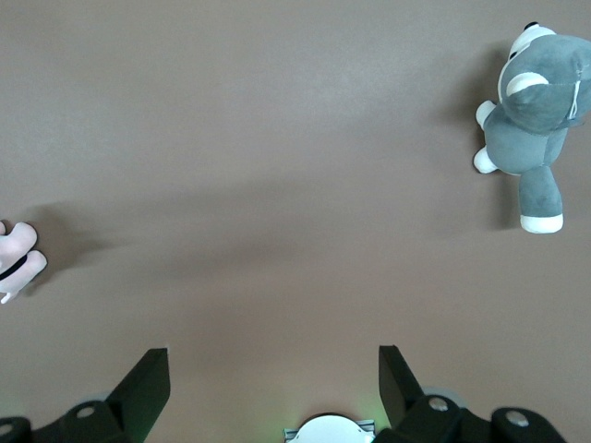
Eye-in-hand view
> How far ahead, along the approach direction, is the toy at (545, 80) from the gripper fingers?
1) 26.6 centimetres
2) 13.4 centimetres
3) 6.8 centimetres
1) 26.6 centimetres
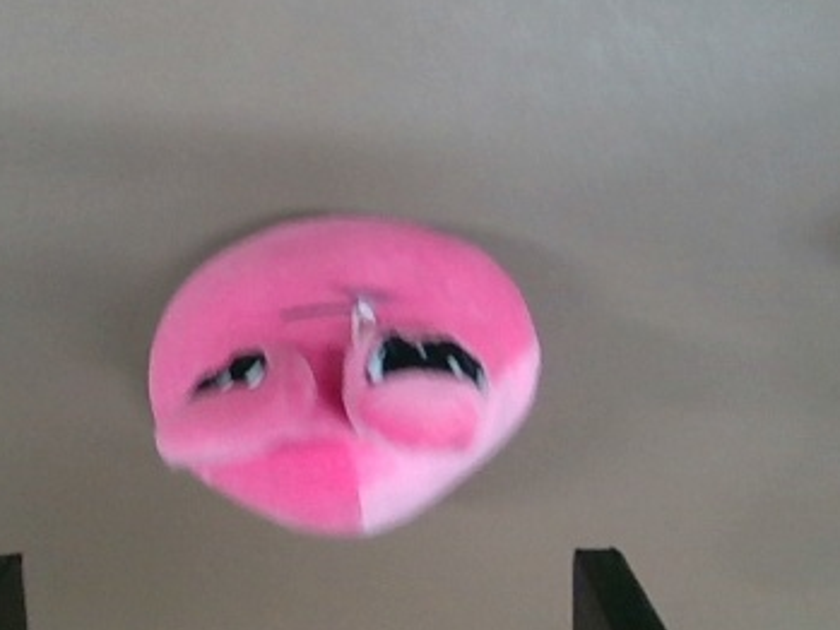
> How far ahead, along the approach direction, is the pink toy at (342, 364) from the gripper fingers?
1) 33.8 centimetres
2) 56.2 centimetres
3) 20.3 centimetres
3) 20.3 centimetres
